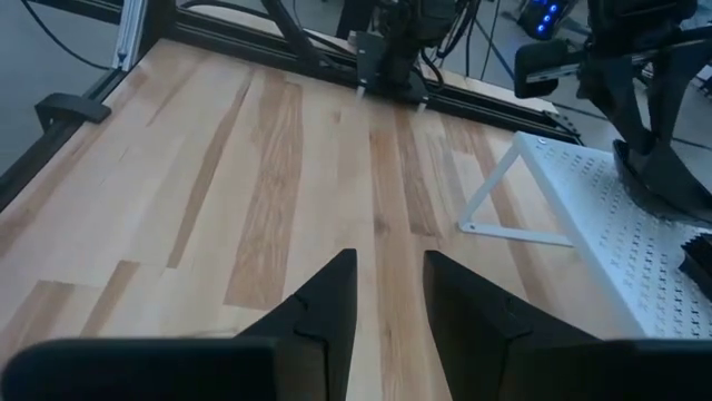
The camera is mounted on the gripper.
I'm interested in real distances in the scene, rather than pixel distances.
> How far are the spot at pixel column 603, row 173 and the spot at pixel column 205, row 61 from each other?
0.524 m.
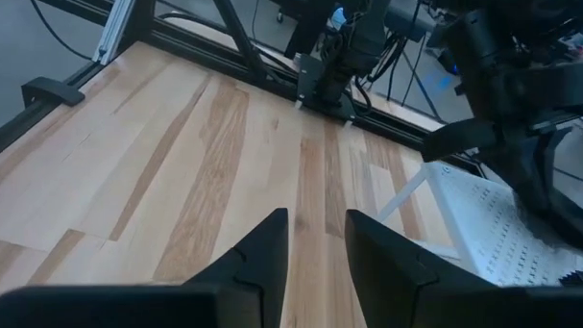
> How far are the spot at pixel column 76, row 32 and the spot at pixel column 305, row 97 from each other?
0.406 m.
